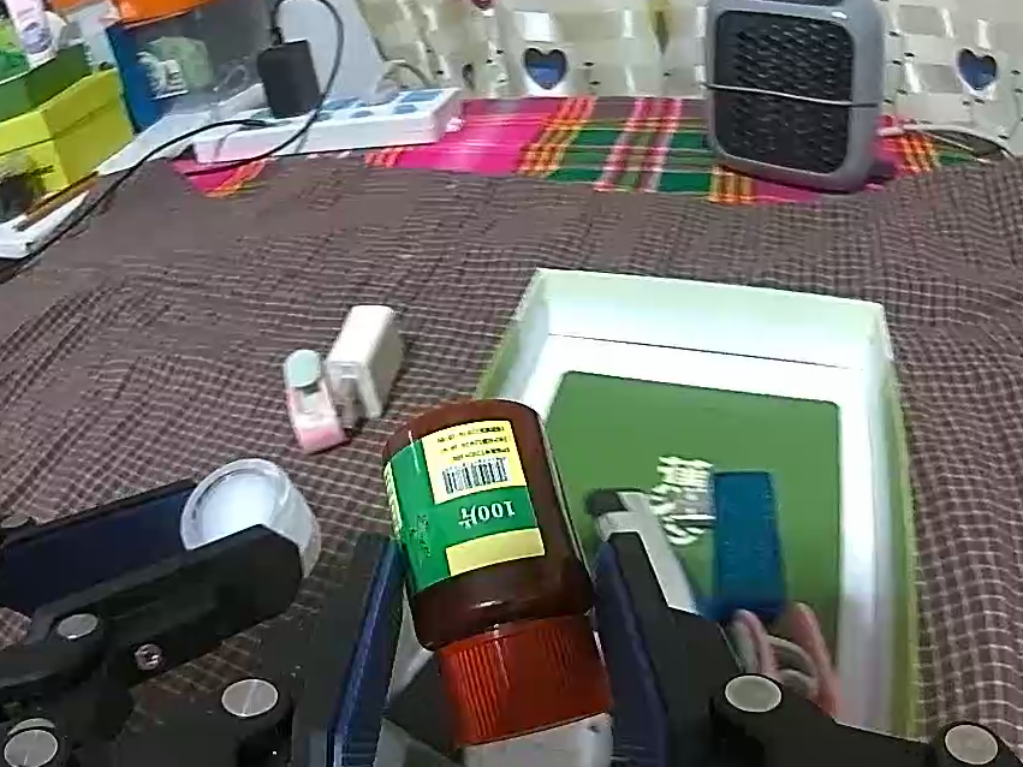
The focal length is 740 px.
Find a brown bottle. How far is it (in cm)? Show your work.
Position in the image: (498, 580)
Edge pixels: (411, 587), (575, 546)
Span in the image = sqrt((575 - 411)^2 + (587 - 546)^2) = 169 px
True span: about 2.7 cm
Depth = focal length * true span / span in the image = 740 * 2.7 / 169 = 11.8 cm
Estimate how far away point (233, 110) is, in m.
0.83
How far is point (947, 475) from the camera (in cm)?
23.2
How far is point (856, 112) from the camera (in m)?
0.39
